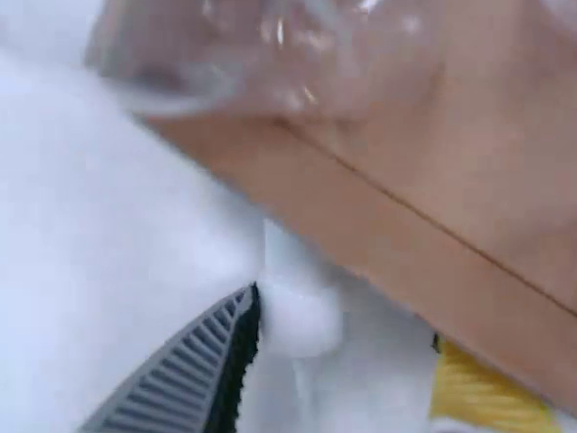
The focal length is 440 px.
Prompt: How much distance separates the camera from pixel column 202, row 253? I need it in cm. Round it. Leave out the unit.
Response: 12

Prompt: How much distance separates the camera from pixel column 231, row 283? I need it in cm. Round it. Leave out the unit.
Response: 12

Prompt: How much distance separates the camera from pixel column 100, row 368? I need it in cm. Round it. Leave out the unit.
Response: 14

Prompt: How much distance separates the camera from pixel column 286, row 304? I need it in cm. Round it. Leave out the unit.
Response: 12

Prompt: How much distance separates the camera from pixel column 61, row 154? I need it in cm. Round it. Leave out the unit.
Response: 12

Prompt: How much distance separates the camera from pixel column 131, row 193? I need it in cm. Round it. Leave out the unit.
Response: 12

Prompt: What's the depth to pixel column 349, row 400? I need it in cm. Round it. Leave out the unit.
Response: 13

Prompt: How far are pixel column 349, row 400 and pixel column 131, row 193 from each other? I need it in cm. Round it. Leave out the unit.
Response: 9

